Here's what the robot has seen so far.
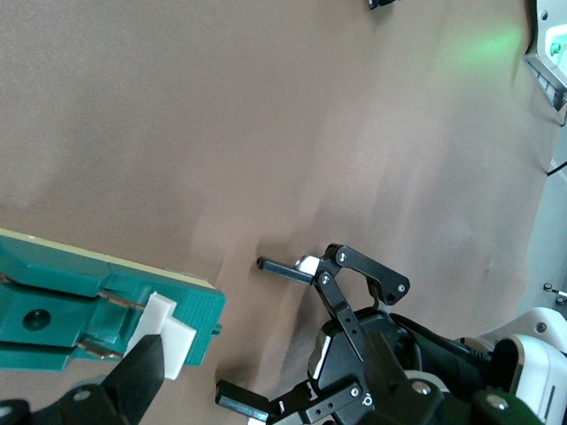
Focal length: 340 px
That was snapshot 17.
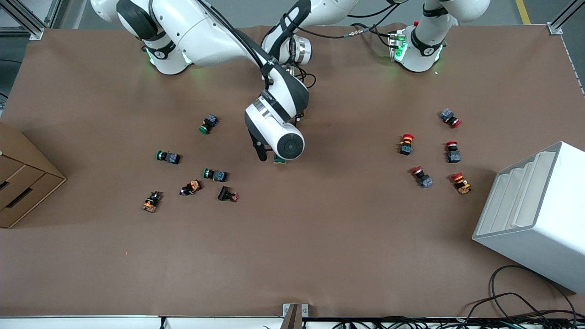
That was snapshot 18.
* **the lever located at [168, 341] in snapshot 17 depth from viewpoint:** 0.15 metres
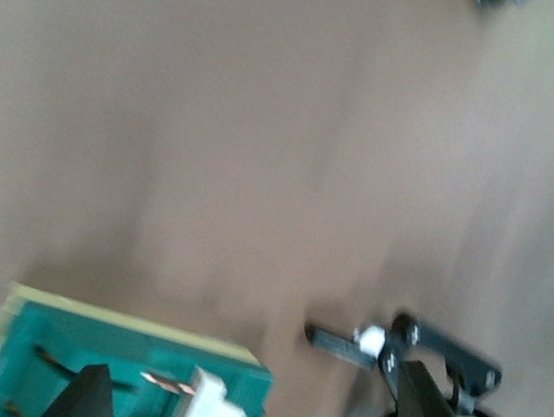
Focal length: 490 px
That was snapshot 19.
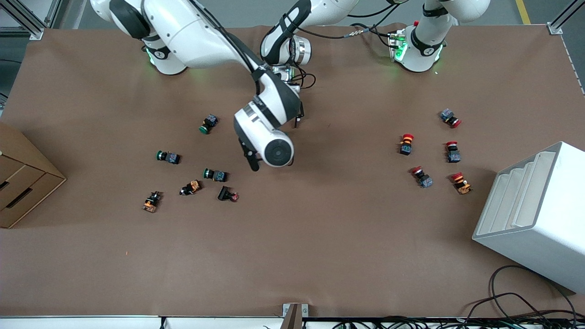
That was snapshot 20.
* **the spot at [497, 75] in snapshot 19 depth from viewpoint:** 0.32 metres
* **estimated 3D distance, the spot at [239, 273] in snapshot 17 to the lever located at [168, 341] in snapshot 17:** 0.09 metres
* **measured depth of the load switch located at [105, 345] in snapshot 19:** 0.18 metres
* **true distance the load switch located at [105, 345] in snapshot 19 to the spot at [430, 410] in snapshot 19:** 0.12 metres
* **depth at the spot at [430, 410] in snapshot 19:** 0.12 metres
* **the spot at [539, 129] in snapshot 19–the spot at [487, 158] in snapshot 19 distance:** 0.06 metres
